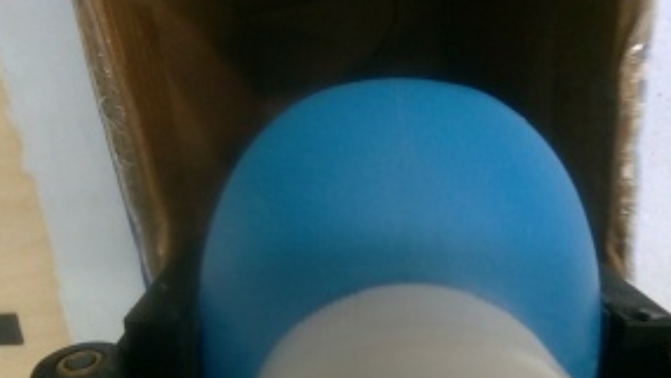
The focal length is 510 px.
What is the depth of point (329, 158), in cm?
7.7
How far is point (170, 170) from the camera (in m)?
0.116
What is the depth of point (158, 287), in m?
0.084
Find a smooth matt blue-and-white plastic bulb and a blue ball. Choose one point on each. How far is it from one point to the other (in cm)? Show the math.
Smooth matt blue-and-white plastic bulb: pixel (400, 304), depth ≈ 6.3 cm
Blue ball: pixel (400, 184), depth ≈ 7.4 cm
Offset across the image ≈ 1.6 cm
Depth offset = 7.4 − 6.3 = 1.1 cm
Distance = √(offset across the image² + depth offset²) = √(1.6² + 1.1²) = 1.9 cm
